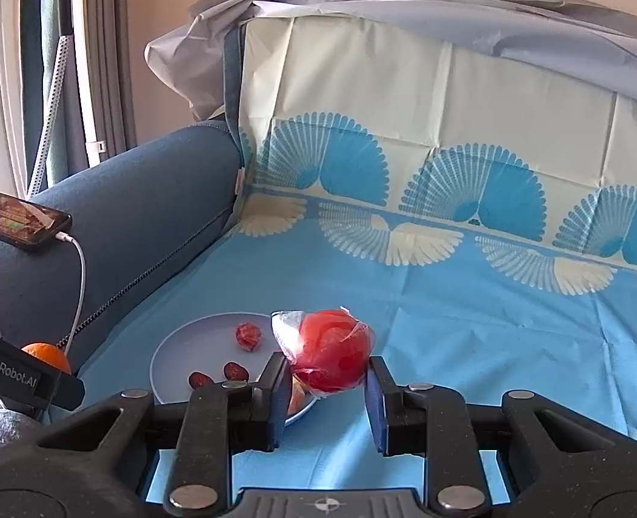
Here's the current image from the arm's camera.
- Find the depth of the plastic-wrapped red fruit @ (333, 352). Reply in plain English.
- It's about 13.3 cm away.
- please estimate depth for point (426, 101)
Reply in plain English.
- Somewhere near 76.5 cm.
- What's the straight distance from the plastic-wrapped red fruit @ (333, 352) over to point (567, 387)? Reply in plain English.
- Close to 48.6 cm.
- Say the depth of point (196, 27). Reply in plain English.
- The depth is 80.1 cm.
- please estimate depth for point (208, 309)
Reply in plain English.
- The depth is 60.7 cm.
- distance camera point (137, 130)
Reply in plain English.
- Point (137, 130) sits about 121.2 cm away.
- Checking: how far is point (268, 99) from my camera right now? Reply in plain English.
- I'd say 84.1 cm.
